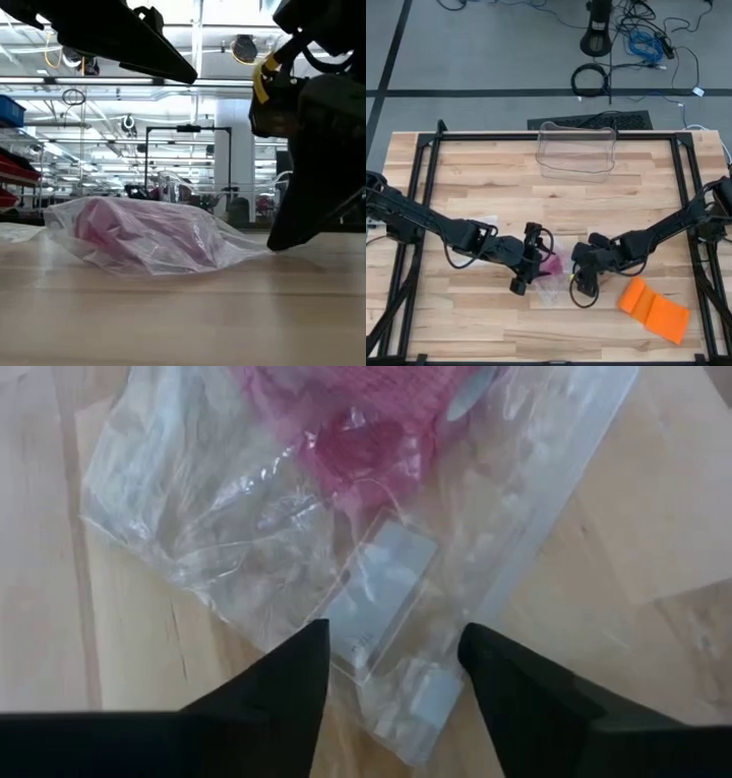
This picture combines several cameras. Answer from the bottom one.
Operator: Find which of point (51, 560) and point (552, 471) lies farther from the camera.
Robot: Point (51, 560)
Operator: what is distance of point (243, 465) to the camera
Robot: 13.3 centimetres
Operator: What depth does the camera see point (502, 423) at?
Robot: 11.5 centimetres
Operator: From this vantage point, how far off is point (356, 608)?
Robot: 11.5 centimetres
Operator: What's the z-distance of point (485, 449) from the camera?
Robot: 11.4 centimetres
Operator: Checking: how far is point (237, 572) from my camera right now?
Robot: 12.6 centimetres
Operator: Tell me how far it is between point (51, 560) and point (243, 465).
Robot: 8.8 centimetres
